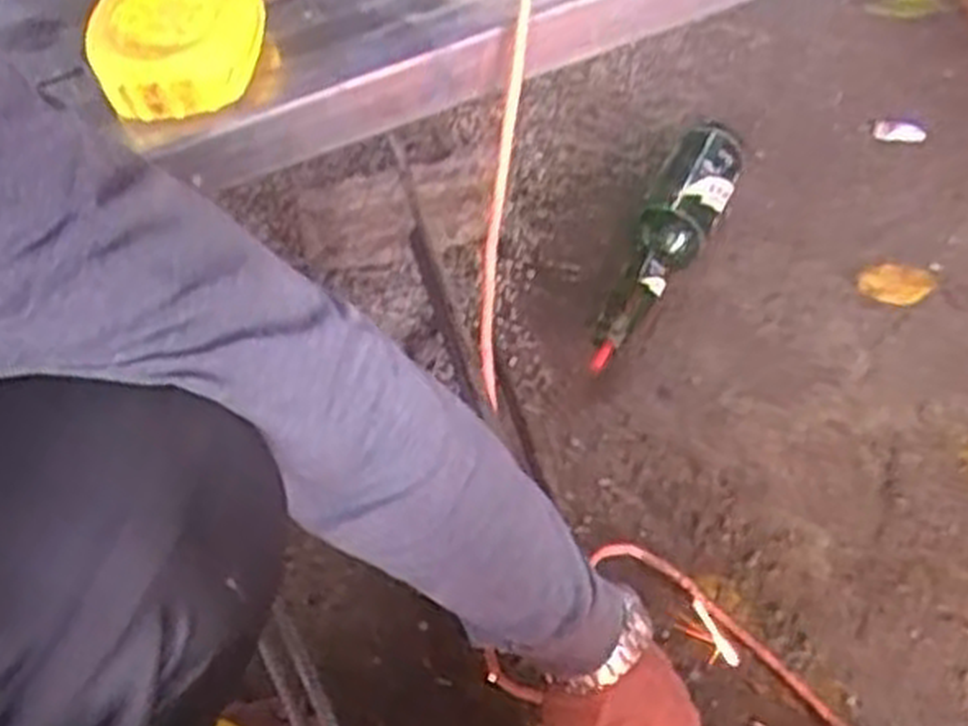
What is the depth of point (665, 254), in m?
0.884
